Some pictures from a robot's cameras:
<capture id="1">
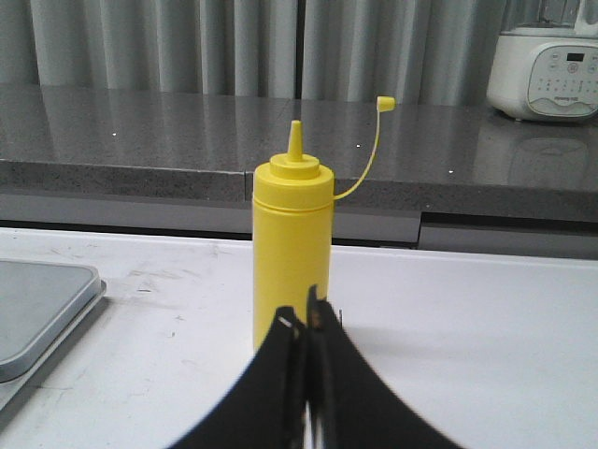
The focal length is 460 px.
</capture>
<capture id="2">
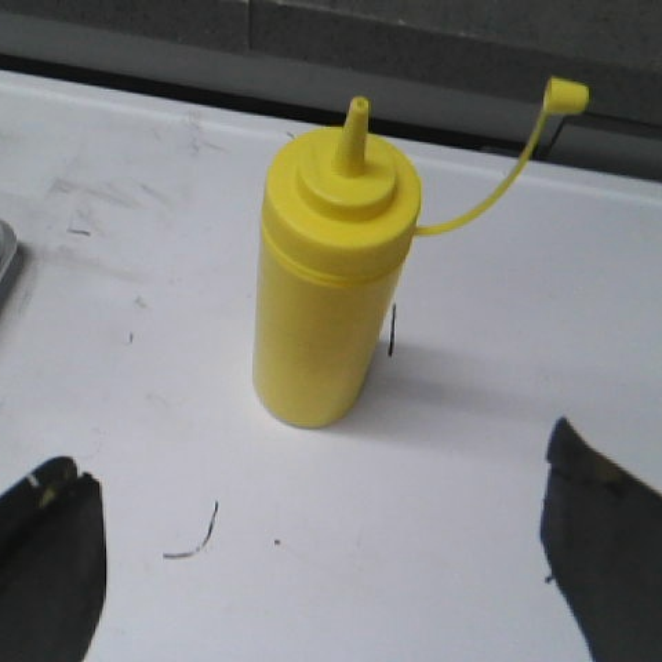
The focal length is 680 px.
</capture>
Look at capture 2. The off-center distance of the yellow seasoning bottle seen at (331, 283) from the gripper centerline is 6 mm to the right.
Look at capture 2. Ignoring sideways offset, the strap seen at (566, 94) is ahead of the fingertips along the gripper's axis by 124 mm.
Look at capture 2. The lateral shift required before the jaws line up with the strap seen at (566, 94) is 77 mm to the right.
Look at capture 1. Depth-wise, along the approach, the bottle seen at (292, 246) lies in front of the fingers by 208 mm.
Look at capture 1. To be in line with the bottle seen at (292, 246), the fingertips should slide 7 mm to the left.
